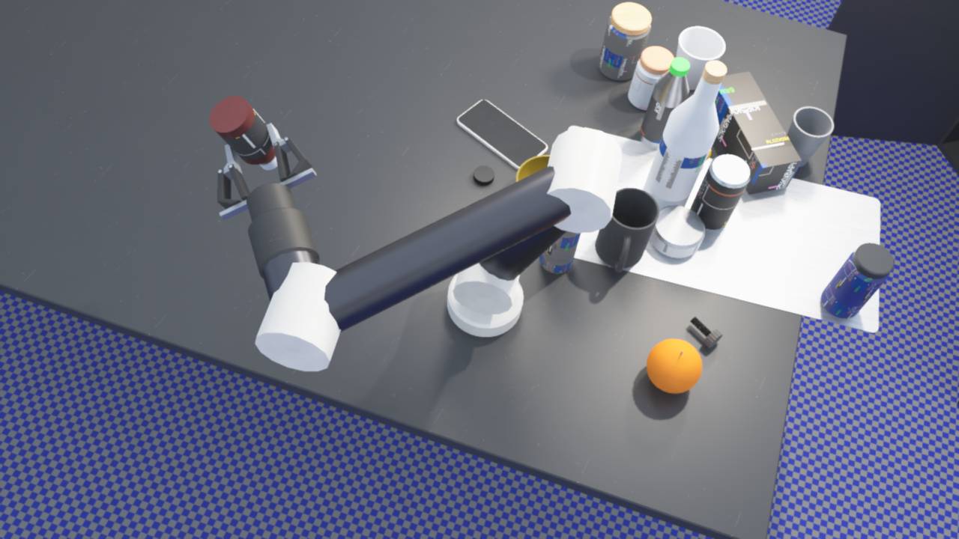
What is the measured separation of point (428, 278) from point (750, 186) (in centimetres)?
72.6

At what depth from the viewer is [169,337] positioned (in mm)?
1325

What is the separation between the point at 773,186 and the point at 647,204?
10.94 inches

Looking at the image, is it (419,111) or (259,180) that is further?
(419,111)

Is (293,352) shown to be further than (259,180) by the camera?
No

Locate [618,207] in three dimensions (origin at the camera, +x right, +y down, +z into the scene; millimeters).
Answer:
(218, -97, 1433)

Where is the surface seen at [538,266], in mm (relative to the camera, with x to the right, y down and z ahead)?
(93, -5, 1438)

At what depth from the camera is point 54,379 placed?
1970 mm

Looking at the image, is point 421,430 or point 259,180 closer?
point 421,430

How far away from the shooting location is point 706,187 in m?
1.43

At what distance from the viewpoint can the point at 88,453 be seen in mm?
1889

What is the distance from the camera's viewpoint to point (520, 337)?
4.483 ft

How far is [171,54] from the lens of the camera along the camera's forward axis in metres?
1.62

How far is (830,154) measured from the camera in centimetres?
248.0

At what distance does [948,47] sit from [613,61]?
43.25 inches

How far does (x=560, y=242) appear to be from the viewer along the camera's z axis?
1354mm

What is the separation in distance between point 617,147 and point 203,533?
47.98 inches
